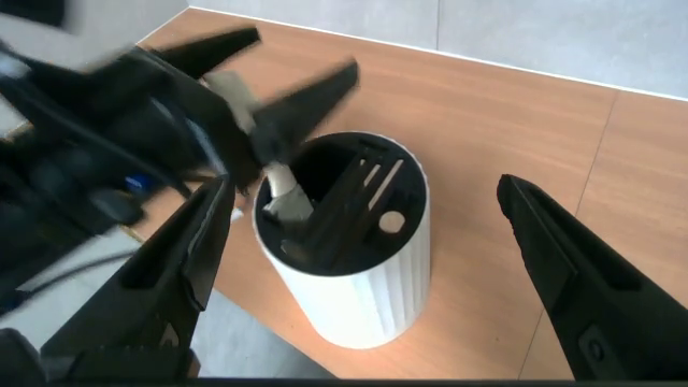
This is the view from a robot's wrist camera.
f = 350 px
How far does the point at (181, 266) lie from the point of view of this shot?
Approximately 8.4 centimeters.

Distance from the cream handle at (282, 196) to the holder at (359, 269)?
Approximately 9.4 centimeters.

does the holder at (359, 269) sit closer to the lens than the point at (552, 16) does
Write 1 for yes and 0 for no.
1

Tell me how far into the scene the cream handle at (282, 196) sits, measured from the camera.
Approximately 30.0 centimeters.

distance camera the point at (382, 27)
Approximately 72.0 centimeters.

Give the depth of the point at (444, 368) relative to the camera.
Approximately 37.8 centimeters.

